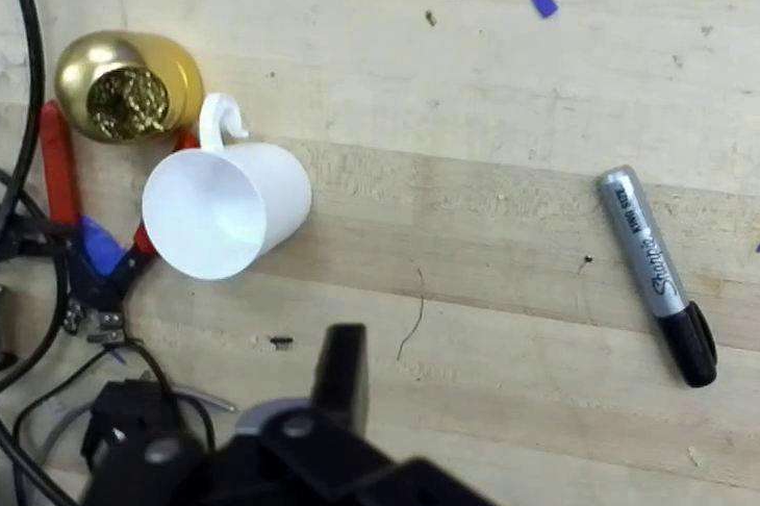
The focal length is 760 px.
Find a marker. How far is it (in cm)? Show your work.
Position in the image: (654, 274)
Edges: (607, 171), (709, 383)
Size in the image = √((709 − 607)² + (383 − 171)²) = 235 px
Real size ≈ 13.9 cm
Depth = focal length × real size / size in the image = 760 × 13.9 / 235 = 45.0 cm
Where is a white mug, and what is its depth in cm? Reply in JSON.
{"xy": [227, 210], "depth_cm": 42.4}
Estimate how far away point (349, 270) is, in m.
0.496
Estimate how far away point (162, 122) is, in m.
0.455
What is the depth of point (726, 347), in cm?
46.2
